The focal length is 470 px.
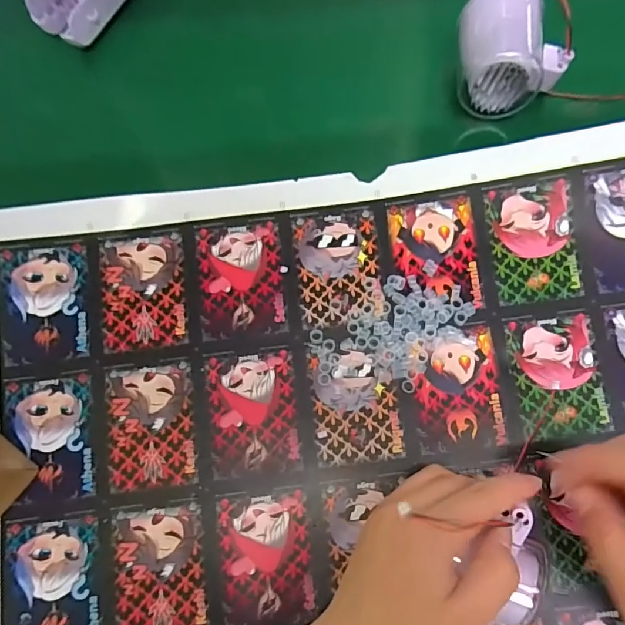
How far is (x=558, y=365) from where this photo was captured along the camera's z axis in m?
0.29

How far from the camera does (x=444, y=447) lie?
28.4 centimetres

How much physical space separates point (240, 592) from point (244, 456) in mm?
83

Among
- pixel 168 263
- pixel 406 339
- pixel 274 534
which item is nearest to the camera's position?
pixel 274 534

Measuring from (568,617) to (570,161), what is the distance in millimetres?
294

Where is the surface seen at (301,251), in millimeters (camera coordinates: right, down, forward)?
(-6, -38, 338)

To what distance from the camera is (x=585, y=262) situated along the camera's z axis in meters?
0.31

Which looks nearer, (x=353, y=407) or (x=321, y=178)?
(x=353, y=407)

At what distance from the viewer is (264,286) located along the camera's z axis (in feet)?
1.09

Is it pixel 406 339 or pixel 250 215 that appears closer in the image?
pixel 406 339

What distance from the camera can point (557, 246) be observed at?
1.040 ft

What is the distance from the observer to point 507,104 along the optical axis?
355 millimetres

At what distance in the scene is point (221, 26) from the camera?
1.742 ft

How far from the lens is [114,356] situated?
32.7 centimetres

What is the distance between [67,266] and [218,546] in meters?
0.22

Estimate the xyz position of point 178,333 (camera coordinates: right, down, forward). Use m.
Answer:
(-0.088, 0.018, 0.328)

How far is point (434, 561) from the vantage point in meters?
0.19

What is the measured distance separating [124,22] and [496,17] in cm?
31.0

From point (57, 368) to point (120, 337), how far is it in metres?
0.05

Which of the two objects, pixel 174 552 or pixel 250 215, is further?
pixel 250 215

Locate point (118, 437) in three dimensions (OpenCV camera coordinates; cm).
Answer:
(-12.5, 8.4, 30.8)

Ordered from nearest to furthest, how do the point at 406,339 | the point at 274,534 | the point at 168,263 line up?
the point at 274,534
the point at 406,339
the point at 168,263

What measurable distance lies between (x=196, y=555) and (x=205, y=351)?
0.13m
